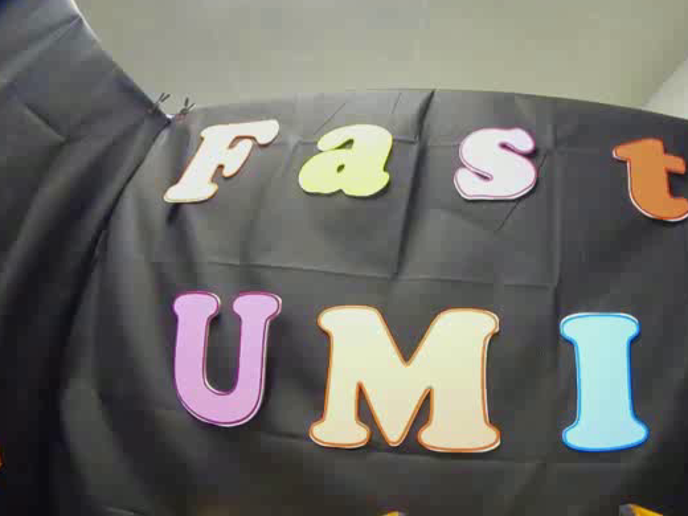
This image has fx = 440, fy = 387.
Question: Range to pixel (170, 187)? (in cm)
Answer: I'd say 107.6cm.

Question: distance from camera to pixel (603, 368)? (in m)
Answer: Maybe 0.639m.

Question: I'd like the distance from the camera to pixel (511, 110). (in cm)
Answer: 94.8cm from the camera.

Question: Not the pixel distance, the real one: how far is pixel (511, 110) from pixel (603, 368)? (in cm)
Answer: About 73.6cm.

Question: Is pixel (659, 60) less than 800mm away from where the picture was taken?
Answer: no

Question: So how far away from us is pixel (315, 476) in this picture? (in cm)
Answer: Looks like 74.6cm.

